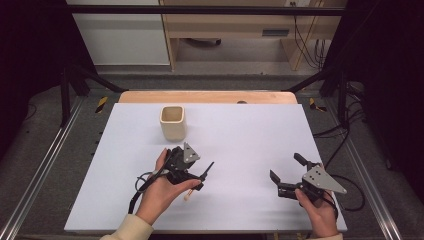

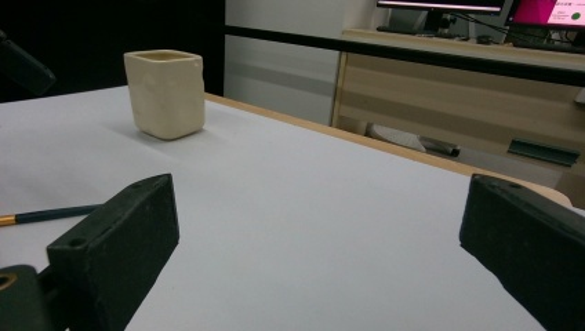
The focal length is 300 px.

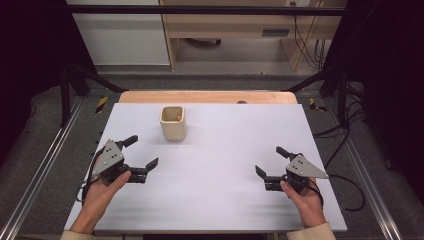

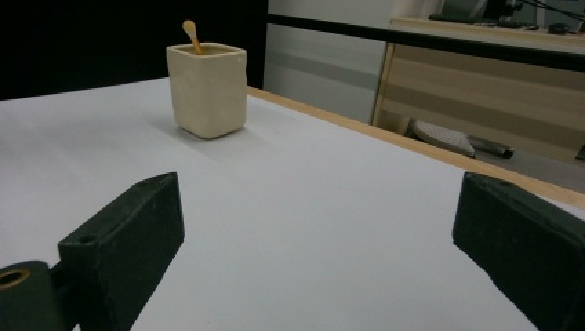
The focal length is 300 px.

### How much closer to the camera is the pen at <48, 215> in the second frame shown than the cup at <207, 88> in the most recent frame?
10.6 centimeters

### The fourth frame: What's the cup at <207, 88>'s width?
9.7 centimeters

